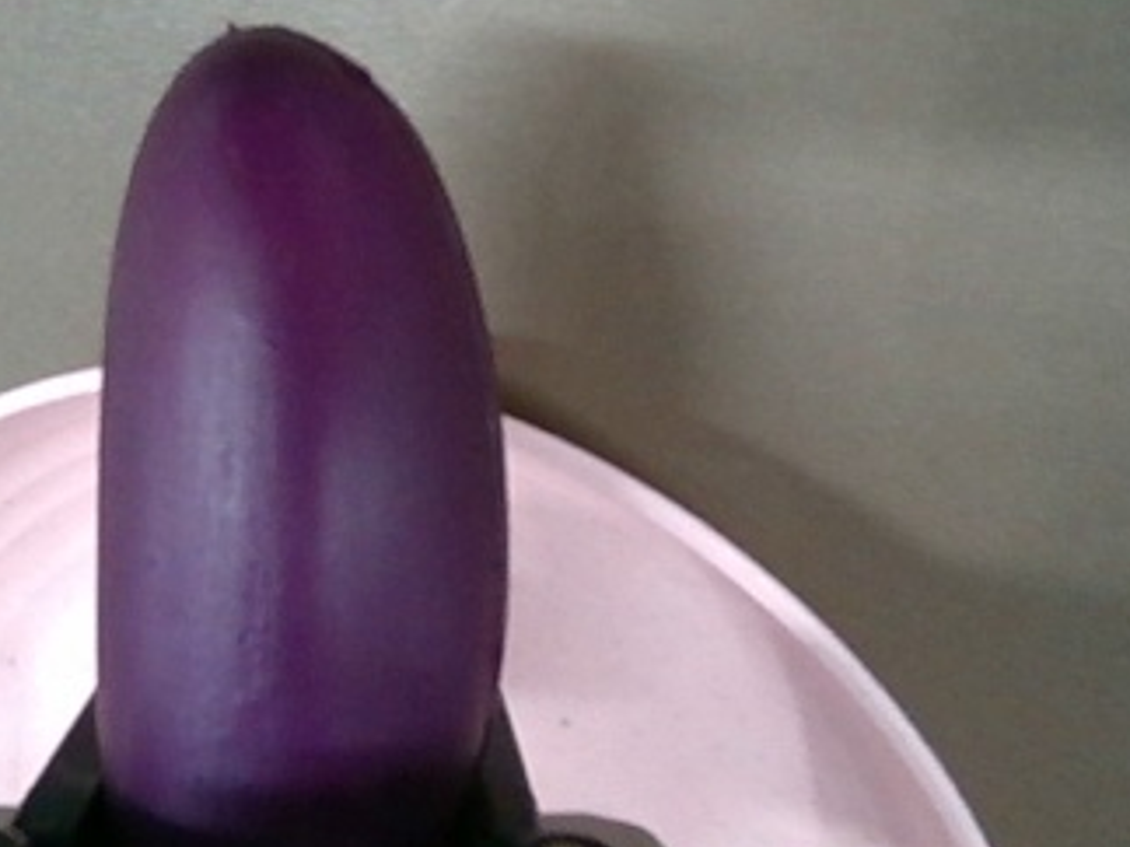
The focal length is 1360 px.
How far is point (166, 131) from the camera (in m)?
0.120
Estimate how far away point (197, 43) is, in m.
0.194
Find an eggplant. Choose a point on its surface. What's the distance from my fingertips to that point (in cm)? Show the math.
Where the fingertips would meet: pixel (296, 808), depth ~ 16.4 cm
Eggplant: pixel (306, 418), depth ~ 10.7 cm
Ahead = object depth - fingertip depth = 10.7 - 16.4 = -5.7 cm
Right of the fingertips ~ 0.4 cm
Down from the fingertips ~ -5.3 cm
Total distance = sqrt(ahead**2 + right**2 + down**2) = sqrt((-5.7)**2 + 0.4**2 + (-5.3)**2) = 7.8 cm
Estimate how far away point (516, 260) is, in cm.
18.6
